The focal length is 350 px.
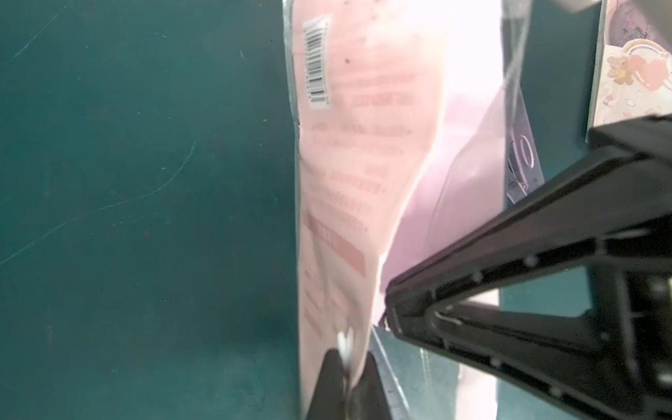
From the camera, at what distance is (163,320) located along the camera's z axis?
18.1cm

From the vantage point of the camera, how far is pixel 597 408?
0.282 feet

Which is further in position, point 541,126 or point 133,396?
point 541,126

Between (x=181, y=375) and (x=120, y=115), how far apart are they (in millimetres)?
135

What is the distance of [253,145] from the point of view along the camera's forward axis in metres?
0.205

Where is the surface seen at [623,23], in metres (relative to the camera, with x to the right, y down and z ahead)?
(0.239, -0.146, 0.269)

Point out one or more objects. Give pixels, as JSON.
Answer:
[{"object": "clear ruler", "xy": [400, 409]}]

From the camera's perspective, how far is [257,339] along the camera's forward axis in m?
0.185

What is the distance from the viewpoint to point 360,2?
8.2 centimetres

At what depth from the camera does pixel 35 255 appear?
179mm

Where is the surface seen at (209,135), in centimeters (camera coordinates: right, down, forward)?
(-7.3, -4.2, 20.3)

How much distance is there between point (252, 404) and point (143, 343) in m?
0.060

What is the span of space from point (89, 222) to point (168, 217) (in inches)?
1.48

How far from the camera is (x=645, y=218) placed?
2.84 inches

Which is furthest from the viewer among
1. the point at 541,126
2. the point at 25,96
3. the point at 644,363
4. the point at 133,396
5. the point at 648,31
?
the point at 648,31

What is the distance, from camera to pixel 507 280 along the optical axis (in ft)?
0.280

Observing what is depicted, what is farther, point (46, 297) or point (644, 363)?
point (46, 297)

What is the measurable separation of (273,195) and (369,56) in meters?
0.129
